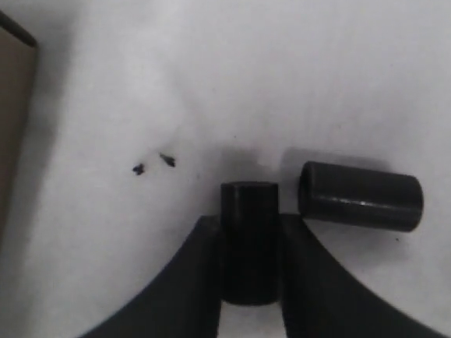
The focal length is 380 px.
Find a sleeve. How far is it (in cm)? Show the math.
Pixel: (249, 205)
Endpoints: (249, 181), (249, 305)
Size in pixels = 305 - 181 = 124 px
Physical size: about 3.3 cm
Depth = focal length * physical size / size in pixels = 380 * 3.3 / 124 = 10.1 cm
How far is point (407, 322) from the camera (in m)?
0.06
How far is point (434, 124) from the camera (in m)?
0.13
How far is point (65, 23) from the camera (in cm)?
12.3
